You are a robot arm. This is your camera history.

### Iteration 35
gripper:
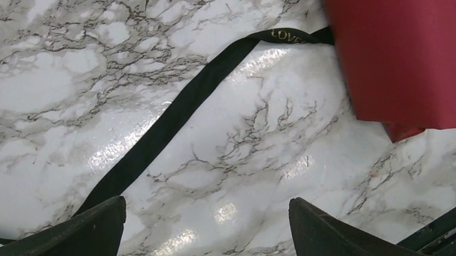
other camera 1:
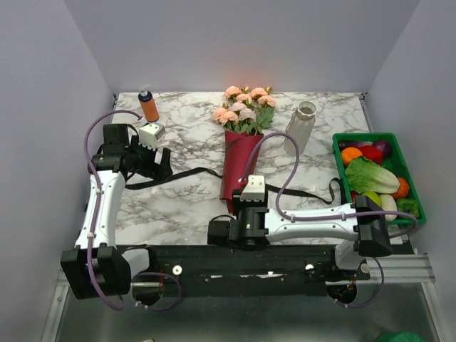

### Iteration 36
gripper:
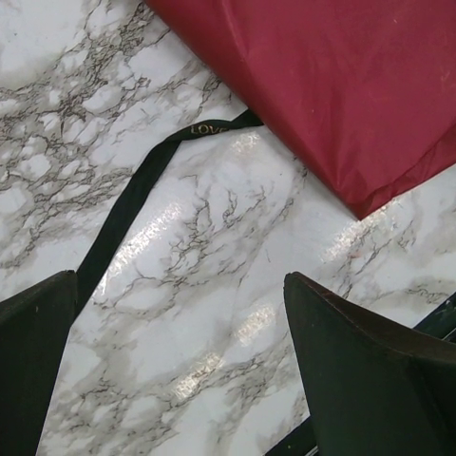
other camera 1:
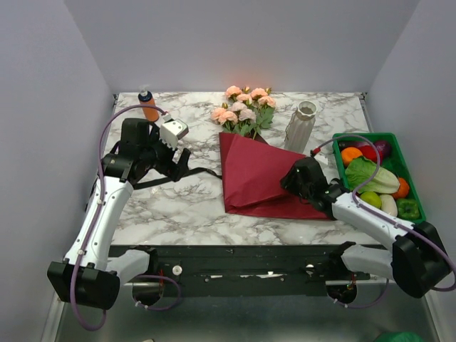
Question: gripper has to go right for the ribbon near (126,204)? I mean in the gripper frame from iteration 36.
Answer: no

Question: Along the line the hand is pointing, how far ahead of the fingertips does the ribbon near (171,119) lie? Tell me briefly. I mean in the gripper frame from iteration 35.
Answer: That'd be 15.1 cm.

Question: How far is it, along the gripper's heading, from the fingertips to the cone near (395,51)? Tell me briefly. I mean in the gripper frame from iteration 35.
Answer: Around 15.3 cm forward.

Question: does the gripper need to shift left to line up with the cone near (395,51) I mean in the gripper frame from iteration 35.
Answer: no

